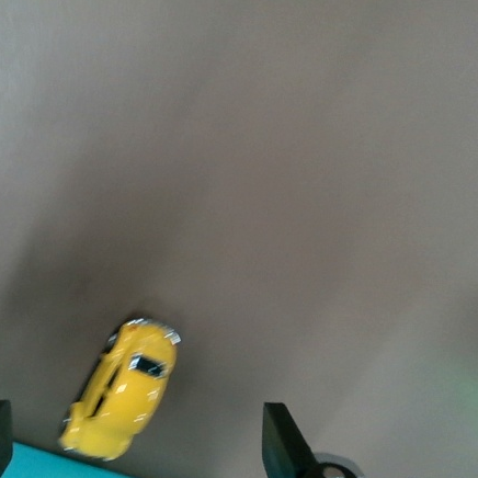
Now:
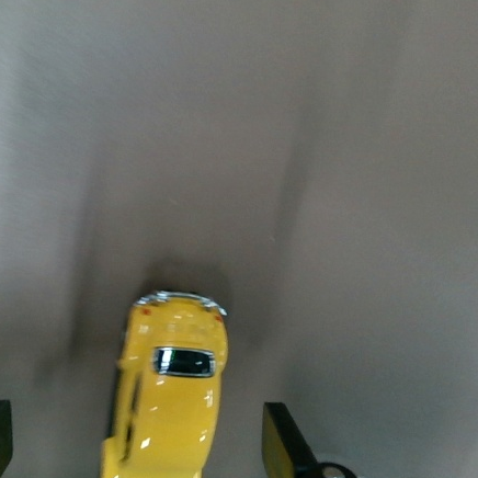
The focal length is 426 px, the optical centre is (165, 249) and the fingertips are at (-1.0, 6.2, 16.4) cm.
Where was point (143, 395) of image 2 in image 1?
[118, 379]
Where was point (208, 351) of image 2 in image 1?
[163, 363]
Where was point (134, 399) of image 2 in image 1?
[111, 380]
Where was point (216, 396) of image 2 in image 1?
[159, 392]
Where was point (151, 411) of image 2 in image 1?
[119, 392]
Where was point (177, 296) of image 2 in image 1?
[152, 323]
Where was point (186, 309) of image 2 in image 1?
[156, 334]
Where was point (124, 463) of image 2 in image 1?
[90, 419]
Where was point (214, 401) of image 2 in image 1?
[157, 395]
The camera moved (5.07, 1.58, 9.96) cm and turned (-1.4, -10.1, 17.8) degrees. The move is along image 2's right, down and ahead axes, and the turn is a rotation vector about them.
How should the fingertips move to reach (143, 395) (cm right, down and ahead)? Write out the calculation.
In image 1: (118, 379)
Lens distortion: small
Without the rotation = (118, 379) rotated by (1.4, 10.1, -17.8) degrees = (232, 365)
Disparity in x = 232 − 143 = 89 px
Pixels from centre = 232 − 165 = 67 px
Depth = (focal length × move right − pixels from centre × move ahead) ÷ disparity = (426 × 5.07 − 67 × 9.96) ÷ 89 = (2159.82 − 667.32) ÷ 89 = 1492.5 ÷ 89 = 16.8 cm
Right of the camera = (x − centre x) × depth ÷ focal length = (143 − 165) × 16.8 ÷ 426 = -0.9 cm
Down from the camera = (y − centre y) × depth ÷ focal length = (395 − 249) × 16.8 ÷ 426 = 5.8 cm
Offset = (right, down, depth) − fingertips = (-0.9, 5.8, 16.8) − (-1.0, 6.2, 16.4) = (0.1, -0.4, 0.4) cm
Would closing now pinch that exact spot? yes
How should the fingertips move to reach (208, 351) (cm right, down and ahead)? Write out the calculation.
In image 1: (163, 363)
Lens distortion: small
Without the rotation = (163, 363) rotated by (1.4, 10.1, -17.8) degrees = (272, 338)
Disparity in x = 272 − 208 = 64 px
Pixels from centre = 272 − 165 = 107 px
Depth = (focal length × move right − pixels from centre × move ahead) ÷ disparity = (426 × 5.07 − 107 × 9.96) ÷ 64 = (2159.82 − 1065.72) ÷ 64 = 1094.1 ÷ 64 = 17.1 cm
Right of the camera = (x − centre x) × depth ÷ focal length = (208 − 165) × 17.1 ÷ 426 = 1.7 cm
Down from the camera = (y − centre y) × depth ÷ focal length = (351 − 249) × 17.1 ÷ 426 = 4.1 cm
Offset = (right, down, depth) − fingertips = (1.7, 4.1, 17.1) − (-1.0, 6.2, 16.4) = (2.7, -2.1, 0.7) cm
Would closing now pinch that exact spot? no
